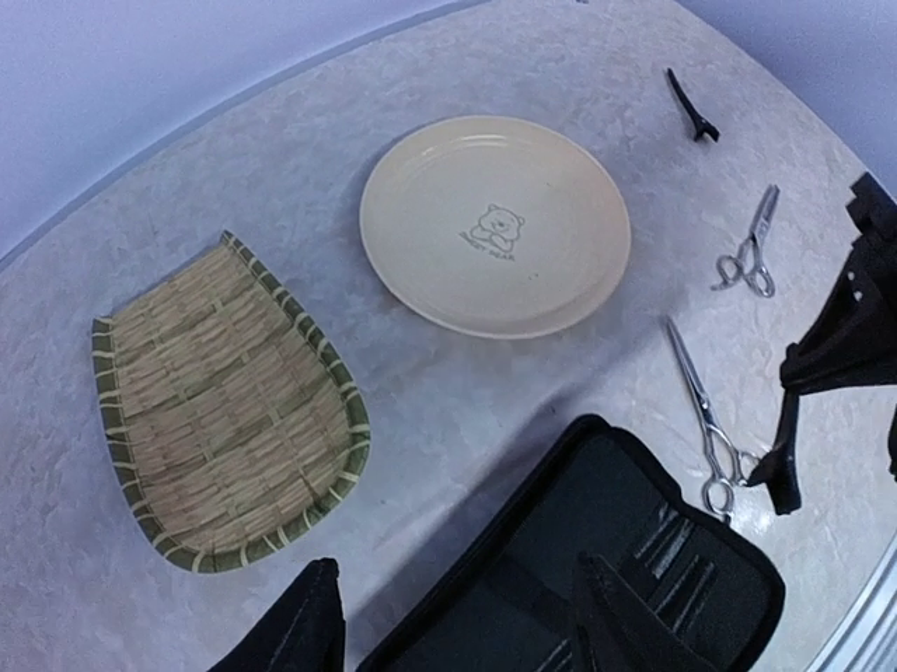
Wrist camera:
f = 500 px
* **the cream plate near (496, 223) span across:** 197 mm
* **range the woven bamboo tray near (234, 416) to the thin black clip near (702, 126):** 489 mm
